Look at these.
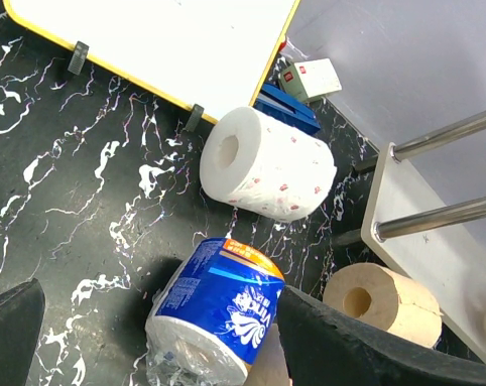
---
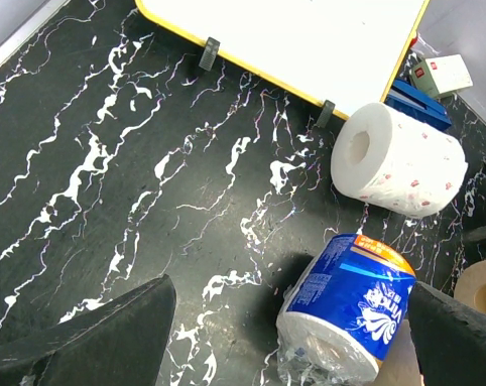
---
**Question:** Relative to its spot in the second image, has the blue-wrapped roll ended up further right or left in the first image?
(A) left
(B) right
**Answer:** (A) left

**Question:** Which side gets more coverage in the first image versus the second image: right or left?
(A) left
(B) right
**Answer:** (B) right

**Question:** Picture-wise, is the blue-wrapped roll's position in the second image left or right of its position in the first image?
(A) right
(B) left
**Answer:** (A) right

